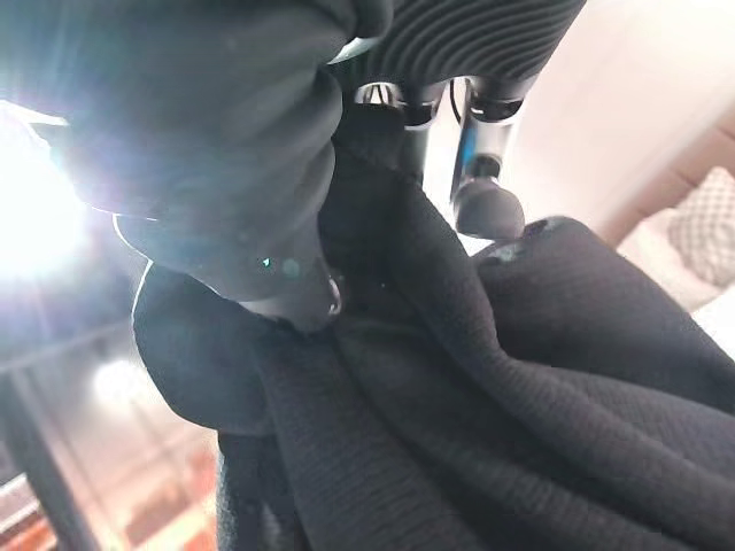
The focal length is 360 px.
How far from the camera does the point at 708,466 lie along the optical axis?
6.2 centimetres

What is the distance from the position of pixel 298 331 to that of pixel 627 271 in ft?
0.261

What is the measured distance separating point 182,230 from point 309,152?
0.070 feet

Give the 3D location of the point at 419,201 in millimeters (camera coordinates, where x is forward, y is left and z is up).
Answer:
(82, -15, 21)

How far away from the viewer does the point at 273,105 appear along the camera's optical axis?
4.4cm

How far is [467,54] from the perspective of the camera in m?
0.073

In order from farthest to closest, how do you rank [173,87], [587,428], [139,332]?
[139,332]
[587,428]
[173,87]

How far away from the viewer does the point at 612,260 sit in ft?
0.293

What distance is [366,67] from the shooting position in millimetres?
79

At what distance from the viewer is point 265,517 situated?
87 mm

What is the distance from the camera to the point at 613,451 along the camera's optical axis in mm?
59

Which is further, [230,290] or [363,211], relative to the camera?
[363,211]

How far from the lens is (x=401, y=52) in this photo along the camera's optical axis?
0.073m

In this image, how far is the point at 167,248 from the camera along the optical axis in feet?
0.178

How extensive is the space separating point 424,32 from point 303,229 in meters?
0.044

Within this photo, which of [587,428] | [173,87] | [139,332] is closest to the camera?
[173,87]

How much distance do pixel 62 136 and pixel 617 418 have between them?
9.1cm

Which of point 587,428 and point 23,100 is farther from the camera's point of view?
point 587,428

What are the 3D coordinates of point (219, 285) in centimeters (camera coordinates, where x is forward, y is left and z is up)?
(6.1, 2.2, 0.1)

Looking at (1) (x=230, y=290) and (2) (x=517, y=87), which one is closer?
(1) (x=230, y=290)

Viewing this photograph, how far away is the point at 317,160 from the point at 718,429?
0.087m

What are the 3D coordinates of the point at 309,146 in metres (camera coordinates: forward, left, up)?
(0.051, 0.006, 0.021)
